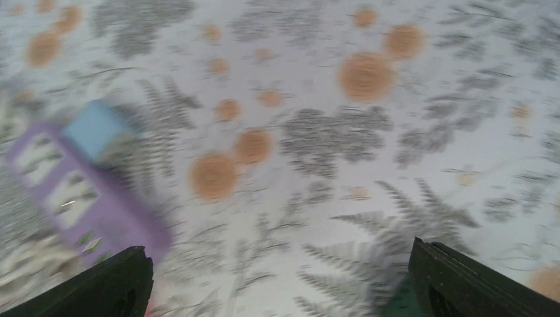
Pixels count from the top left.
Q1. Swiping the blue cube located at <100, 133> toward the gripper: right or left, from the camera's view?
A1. right

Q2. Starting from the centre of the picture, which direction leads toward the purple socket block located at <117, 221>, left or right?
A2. left

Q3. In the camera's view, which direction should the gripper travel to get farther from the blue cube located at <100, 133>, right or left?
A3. right

